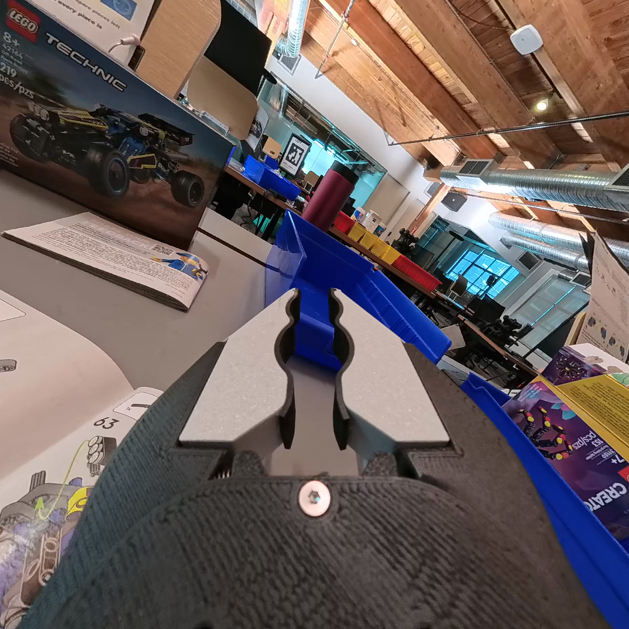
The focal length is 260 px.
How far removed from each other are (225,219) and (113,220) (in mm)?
288

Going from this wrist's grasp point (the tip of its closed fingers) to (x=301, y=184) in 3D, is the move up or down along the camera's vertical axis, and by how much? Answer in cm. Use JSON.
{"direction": "up", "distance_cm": 121.1}

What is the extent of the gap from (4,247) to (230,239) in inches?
12.42

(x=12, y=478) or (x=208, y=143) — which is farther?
(x=208, y=143)

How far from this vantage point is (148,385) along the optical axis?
166 mm

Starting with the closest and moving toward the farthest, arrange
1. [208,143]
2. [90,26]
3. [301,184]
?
[208,143]
[90,26]
[301,184]

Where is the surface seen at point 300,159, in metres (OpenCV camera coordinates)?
(-0.128, -1.389, 2.368)

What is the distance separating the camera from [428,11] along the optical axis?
314.1cm

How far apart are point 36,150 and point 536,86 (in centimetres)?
512.2

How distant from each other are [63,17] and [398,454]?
526 millimetres

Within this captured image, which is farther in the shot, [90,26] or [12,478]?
[90,26]

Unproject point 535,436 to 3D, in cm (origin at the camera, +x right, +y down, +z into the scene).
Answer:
(26.1, 14.4, 31.2)

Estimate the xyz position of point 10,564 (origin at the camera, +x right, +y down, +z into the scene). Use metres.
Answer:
(-0.092, 0.076, 0.080)

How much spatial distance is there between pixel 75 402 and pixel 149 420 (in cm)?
9.9

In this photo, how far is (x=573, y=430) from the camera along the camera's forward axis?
285 mm

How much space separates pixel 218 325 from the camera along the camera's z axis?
0.258 m

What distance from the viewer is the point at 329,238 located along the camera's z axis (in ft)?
1.639

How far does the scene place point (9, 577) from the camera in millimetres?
78

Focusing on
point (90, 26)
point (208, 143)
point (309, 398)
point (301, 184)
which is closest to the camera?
point (309, 398)

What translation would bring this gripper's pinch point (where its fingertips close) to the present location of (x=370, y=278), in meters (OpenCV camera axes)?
(0.112, -0.056, 0.373)

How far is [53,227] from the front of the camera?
0.231 m

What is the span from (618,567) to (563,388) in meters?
0.168

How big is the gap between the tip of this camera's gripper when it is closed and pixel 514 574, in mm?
128

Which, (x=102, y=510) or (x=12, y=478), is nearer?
(x=102, y=510)

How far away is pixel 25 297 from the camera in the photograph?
16.7 centimetres

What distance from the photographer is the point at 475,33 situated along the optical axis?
323.6cm

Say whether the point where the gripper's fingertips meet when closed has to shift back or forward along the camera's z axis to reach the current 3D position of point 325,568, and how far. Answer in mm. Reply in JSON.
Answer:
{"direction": "back", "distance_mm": 111}
